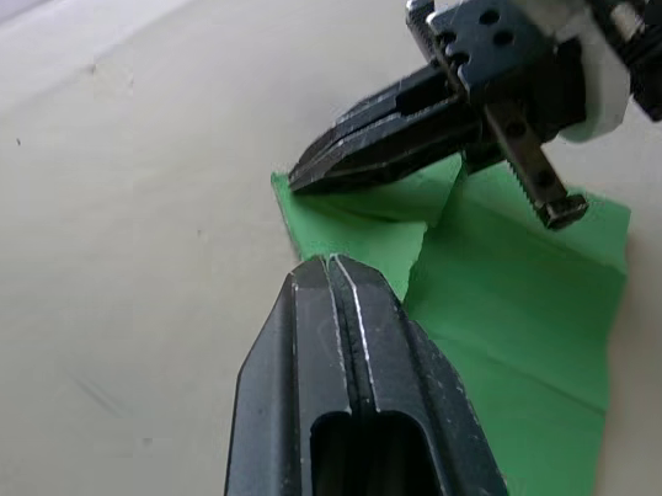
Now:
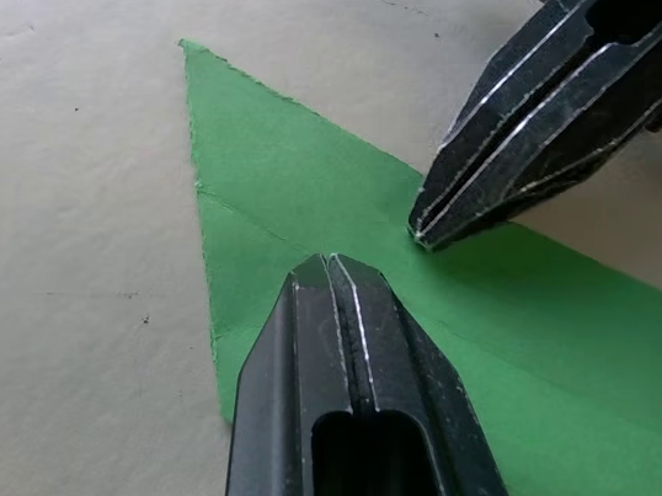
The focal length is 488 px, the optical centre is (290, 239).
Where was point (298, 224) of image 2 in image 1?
hidden
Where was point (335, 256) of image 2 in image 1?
on the gripper
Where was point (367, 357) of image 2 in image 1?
on the gripper
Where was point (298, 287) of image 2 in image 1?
on the gripper
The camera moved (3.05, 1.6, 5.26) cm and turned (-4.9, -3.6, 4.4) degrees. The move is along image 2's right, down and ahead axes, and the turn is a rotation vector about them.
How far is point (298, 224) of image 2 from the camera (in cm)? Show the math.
In image 1: hidden, so can't triangulate
Depth ≈ 10.6 cm
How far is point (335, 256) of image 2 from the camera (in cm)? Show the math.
In image 1: it moves with the camera, so can't triangulate
Depth ≈ 9.3 cm
